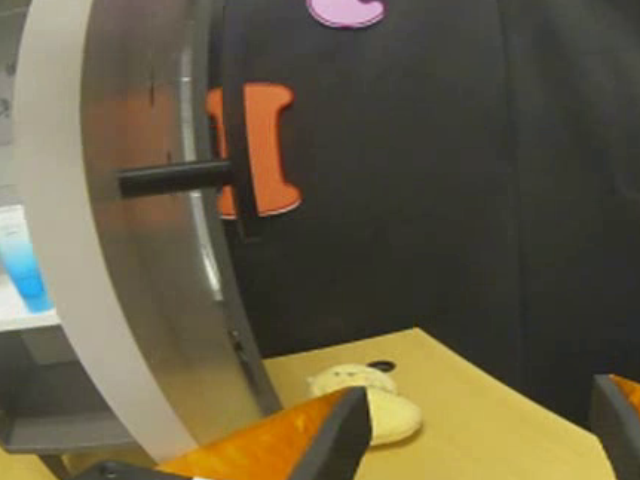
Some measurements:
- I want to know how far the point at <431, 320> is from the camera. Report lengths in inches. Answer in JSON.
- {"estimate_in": 45.4}
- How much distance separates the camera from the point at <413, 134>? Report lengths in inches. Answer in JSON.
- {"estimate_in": 43.1}
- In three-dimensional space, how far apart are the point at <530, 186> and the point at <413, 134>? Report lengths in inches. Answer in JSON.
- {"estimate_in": 12.7}
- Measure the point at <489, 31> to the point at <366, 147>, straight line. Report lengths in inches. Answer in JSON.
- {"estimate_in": 19.4}
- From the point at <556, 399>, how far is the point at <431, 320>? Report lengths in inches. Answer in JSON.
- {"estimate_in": 16.5}
